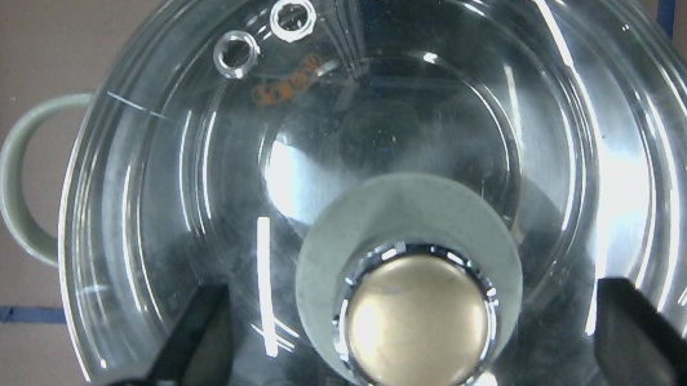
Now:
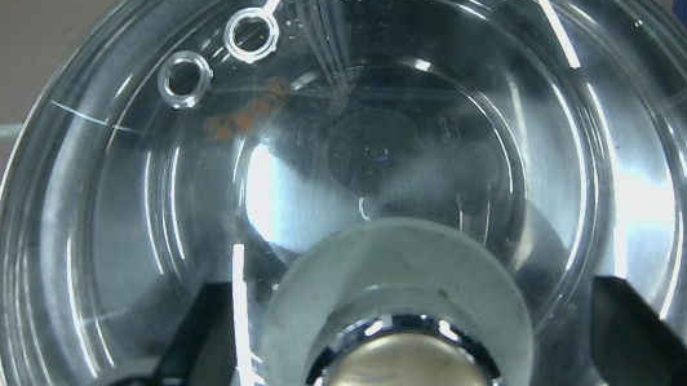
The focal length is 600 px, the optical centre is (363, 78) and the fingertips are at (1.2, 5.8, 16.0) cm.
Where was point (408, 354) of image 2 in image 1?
[420, 271]
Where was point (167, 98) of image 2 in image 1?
[220, 69]
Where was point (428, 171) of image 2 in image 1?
[434, 153]
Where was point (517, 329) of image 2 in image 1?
[509, 267]
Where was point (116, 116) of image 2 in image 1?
[169, 90]
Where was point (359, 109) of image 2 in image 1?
[372, 96]
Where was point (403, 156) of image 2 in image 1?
[412, 140]
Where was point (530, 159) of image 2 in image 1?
[525, 145]
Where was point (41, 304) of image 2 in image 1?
[101, 251]
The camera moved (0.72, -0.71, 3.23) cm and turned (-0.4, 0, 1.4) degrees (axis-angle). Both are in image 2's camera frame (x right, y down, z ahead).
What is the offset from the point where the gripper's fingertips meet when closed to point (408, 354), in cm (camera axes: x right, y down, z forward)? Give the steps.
Same point in image 1: (420, 271)
Lens distortion: small
Corrected for the turn = (420, 271) rotated by (0.4, 0, -1.4) degrees = (425, 265)
Disparity in y = 265 - 354 = -89 px
Pixels from centre = 265 - 78 = 187 px
Depth = (focal length * move down - pixels from centre * move ahead) / disparity = (600 * (-0.71) - 187 * 3.23) / (-89) = (-426 - 604.01) / (-89) = -1030.01 / (-89) = 11.6 cm
Right of the camera = (x - centre x) * depth / focal length = (408 - 363) * 11.6 / 600 = 0.9 cm
Down from the camera = (y - centre y) * depth / focal length = (354 - 78) * 11.6 / 600 = 5.3 cm
Offset = (right, down, depth) - fingertips = (0.9, 5.3, 11.6) - (1.2, 5.8, 16.0) = (-0.3, -0.5, -4.4) cm
Would closing now pinch that exact spot? maybe
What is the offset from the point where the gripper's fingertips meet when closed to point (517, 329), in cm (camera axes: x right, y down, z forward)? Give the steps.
Same point in image 1: (509, 267)
Lens distortion: small
Corrected for the turn = (509, 267) rotated by (0.4, 0, -1.4) degrees = (513, 259)
Disparity in y = 259 - 329 = -70 px
Pixels from centre = 259 - 78 = 181 px
Depth = (focal length * move down - pixels from centre * move ahead) / disparity = (600 * (-0.71) - 181 * 3.23) / (-70) = (-426 - 584.63) / (-70) = -1010.63 / (-70) = 14.4 cm
Right of the camera = (x - centre x) * depth / focal length = (517 - 363) * 14.4 / 600 = 3.7 cm
Down from the camera = (y - centre y) * depth / focal length = (329 - 78) * 14.4 / 600 = 6.0 cm
Offset = (right, down, depth) - fingertips = (3.7, 6.0, 14.4) - (1.2, 5.8, 16.0) = (2.5, 0.2, -1.6) cm
Would closing now pinch that exact spot? maybe
